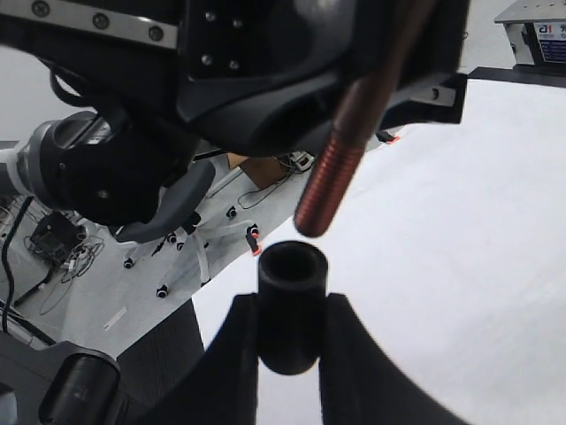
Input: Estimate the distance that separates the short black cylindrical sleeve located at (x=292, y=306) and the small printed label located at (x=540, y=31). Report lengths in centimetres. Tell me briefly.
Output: Just about 75.0 cm.
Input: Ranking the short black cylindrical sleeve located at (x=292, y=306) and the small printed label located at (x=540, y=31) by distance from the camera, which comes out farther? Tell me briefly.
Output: Farther: the small printed label
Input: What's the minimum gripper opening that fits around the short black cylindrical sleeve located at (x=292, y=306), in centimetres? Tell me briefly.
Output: Close to 1.6 cm.
